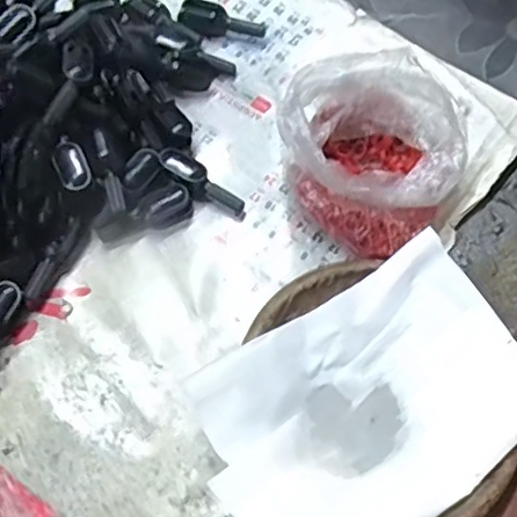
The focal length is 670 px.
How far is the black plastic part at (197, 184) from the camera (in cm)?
30.3
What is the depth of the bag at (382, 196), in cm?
29.4
